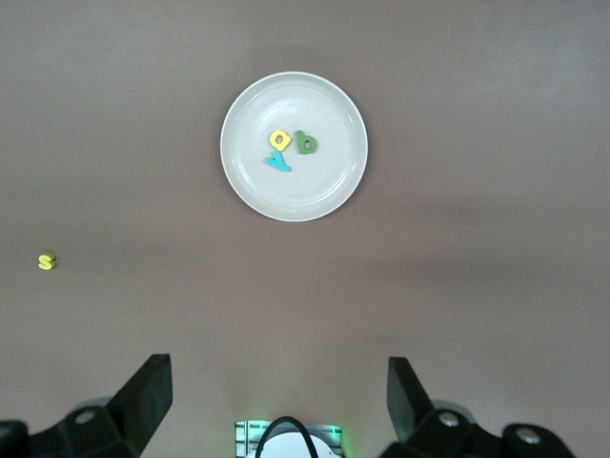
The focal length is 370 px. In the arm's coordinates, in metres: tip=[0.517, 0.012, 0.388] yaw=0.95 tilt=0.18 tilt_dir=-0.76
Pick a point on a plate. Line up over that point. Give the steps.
Plate: pixel (291, 183)
Going straight down, the gripper lands at: (303, 195)
Offset right in the image ~ -0.018 m
Offset up in the image ~ 0.017 m
Image right, in the arm's axes = (cos(yaw), sin(yaw)) = (cos(0.95), sin(0.95)) = (0.582, 0.813)
Image up, in the arm's axes = (-sin(yaw), cos(yaw)) = (-0.813, 0.582)
Move = offset right * image right + offset up * image up = -0.018 * (0.582, 0.813) + 0.017 * (-0.813, 0.582) = (-0.024, -0.005) m
Target = tip + move = (0.517, 0.012) + (-0.024, -0.005) = (0.493, 0.007) m
Distance to move = sqrt((-0.024)**2 + (-0.005)**2) = 0.025 m
Already lined up (within 0.02 m)? 0.025 >= 0.02, so no
